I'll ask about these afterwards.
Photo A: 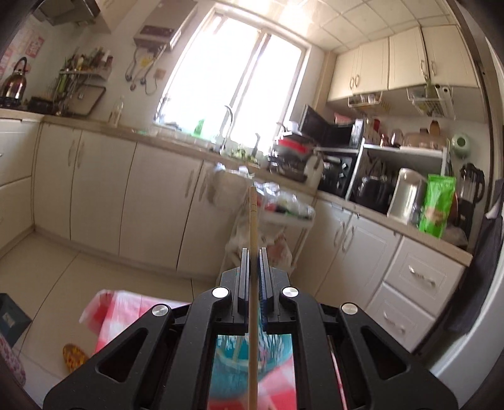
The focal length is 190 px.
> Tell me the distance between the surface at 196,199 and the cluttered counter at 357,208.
85.8 centimeters
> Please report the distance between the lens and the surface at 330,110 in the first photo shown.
163.4 centimeters
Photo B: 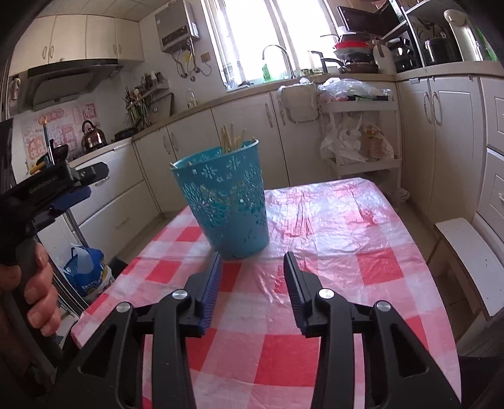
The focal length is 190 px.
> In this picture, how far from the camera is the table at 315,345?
14.3 centimeters
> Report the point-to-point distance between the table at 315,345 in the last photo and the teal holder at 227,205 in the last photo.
19.2 centimeters
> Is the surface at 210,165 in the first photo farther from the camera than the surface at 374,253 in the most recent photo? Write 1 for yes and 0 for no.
1
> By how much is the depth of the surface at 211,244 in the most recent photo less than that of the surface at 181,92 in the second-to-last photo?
104.7 centimeters
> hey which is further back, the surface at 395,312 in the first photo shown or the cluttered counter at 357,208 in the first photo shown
the cluttered counter at 357,208 in the first photo shown
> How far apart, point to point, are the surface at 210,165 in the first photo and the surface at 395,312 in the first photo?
112.7 centimeters
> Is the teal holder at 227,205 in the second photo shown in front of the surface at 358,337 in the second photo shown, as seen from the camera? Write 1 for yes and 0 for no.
0
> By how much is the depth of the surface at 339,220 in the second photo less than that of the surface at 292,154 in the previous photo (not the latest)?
104.8 centimeters
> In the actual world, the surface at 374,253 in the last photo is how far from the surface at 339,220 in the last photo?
10.1 centimeters
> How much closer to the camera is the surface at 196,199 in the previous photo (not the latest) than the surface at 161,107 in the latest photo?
51.1 centimeters
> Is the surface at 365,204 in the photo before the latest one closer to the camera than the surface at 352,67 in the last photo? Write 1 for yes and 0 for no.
0
